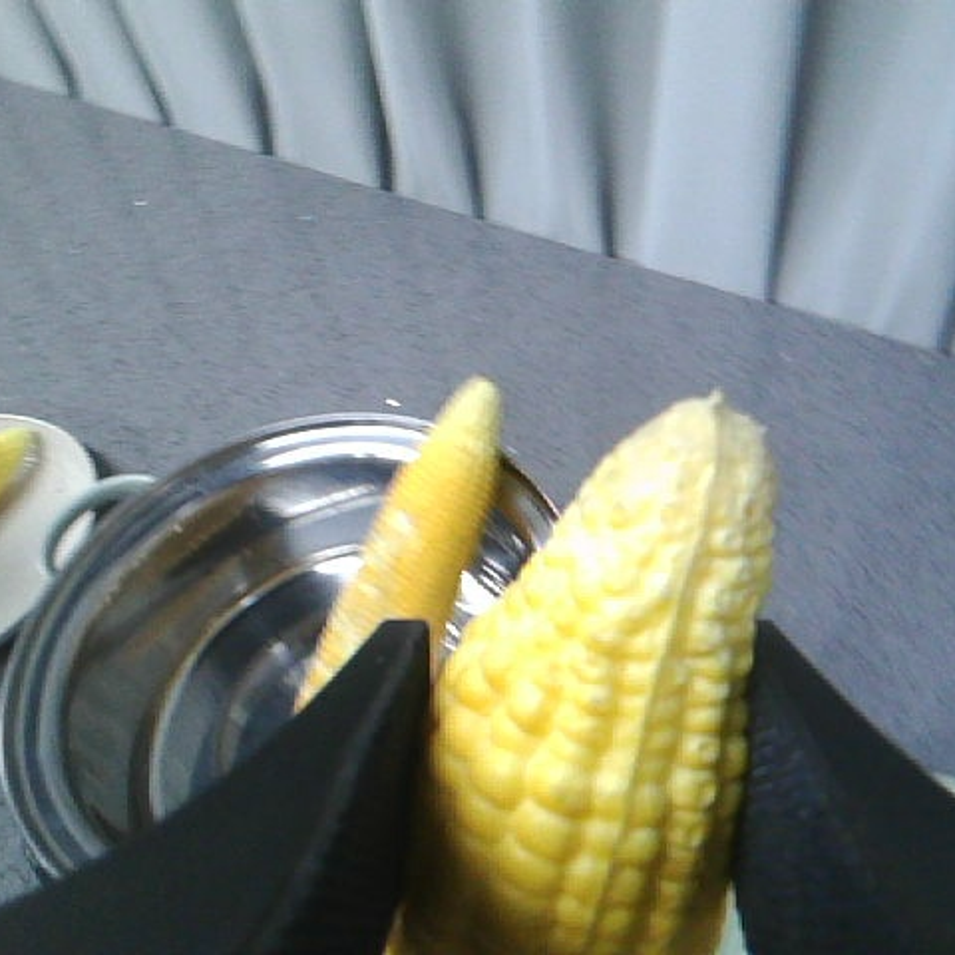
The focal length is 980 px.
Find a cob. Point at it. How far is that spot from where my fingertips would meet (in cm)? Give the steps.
Where the fingertips would meet: pixel (579, 690), depth ~ 12.0 cm
Cob: pixel (583, 766), depth ~ 9.9 cm
Ahead = object depth - fingertip depth = 9.9 - 12.0 = -2.1 cm
Right of the fingertips ~ 0.0 cm
Down from the fingertips ~ 0.2 cm
Distance = sqrt(ahead**2 + right**2 + down**2) = sqrt((-2.1)**2 + 0.0**2 + 0.2**2) = 2.1 cm
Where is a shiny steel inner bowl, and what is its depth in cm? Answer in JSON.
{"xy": [158, 657], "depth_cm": 45.4}
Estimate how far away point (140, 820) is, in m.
0.419
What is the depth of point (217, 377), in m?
0.688
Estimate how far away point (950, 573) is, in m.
0.556
